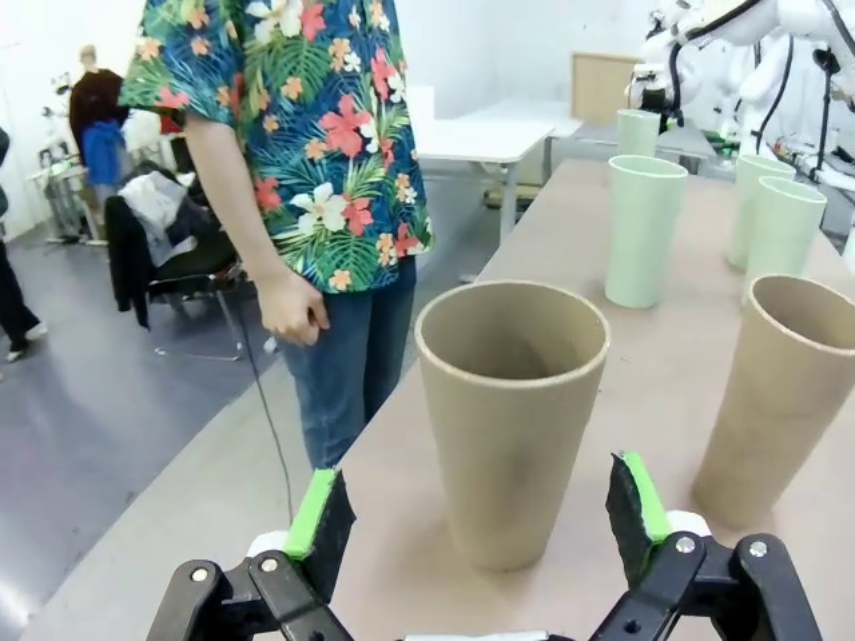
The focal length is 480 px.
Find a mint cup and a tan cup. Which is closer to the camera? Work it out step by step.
Mint cup: pixel (648, 186), depth ≈ 43.1 cm
Tan cup: pixel (512, 350), depth ≈ 25.6 cm
Comparison: 25.6 < 43.1
Closer: tan cup
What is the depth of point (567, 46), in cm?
311.0
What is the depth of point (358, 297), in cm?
79.0
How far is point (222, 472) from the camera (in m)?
1.475
